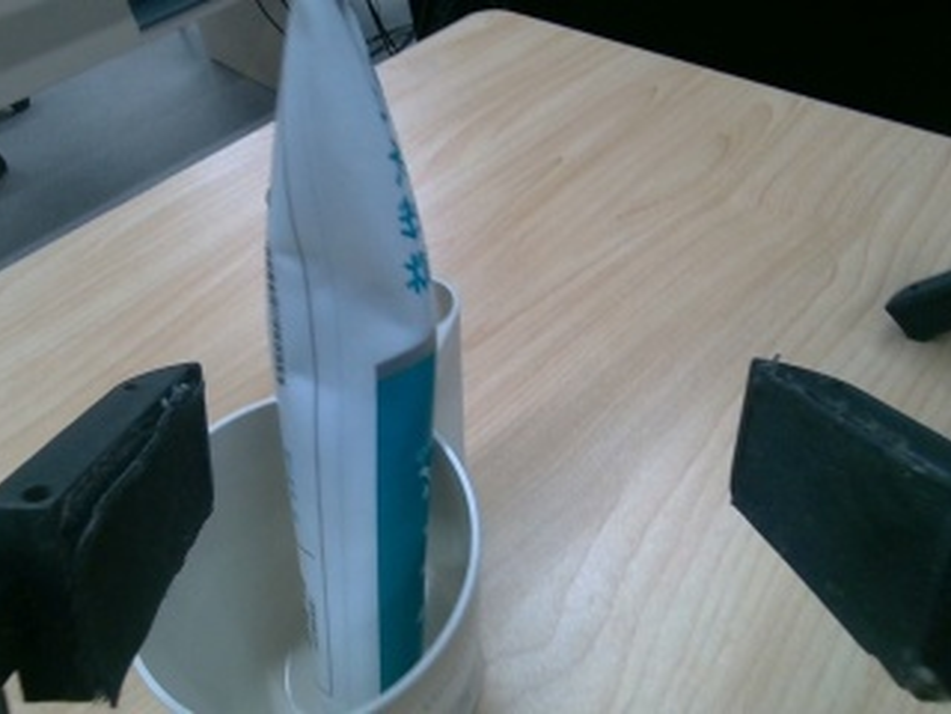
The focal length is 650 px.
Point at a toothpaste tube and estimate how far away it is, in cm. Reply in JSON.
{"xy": [349, 269], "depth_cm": 12.1}
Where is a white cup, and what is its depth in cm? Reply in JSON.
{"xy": [221, 658], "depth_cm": 17.5}
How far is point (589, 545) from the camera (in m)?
0.224
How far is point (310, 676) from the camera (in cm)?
20.2
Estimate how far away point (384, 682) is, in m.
0.161
